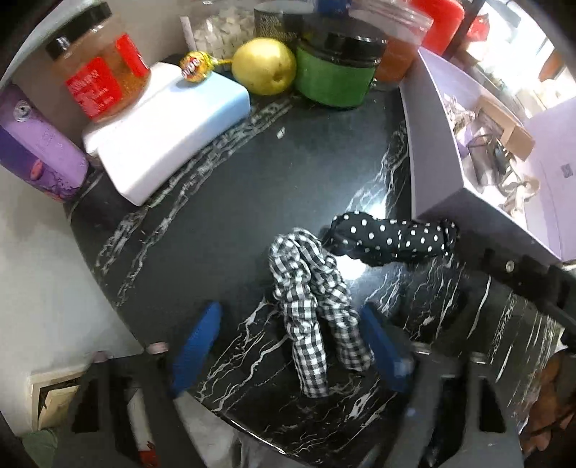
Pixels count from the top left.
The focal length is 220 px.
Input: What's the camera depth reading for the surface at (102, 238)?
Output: around 13.2 cm
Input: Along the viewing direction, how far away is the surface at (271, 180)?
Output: around 15.1 cm
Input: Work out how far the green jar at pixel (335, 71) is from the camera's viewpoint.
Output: around 13.7 cm
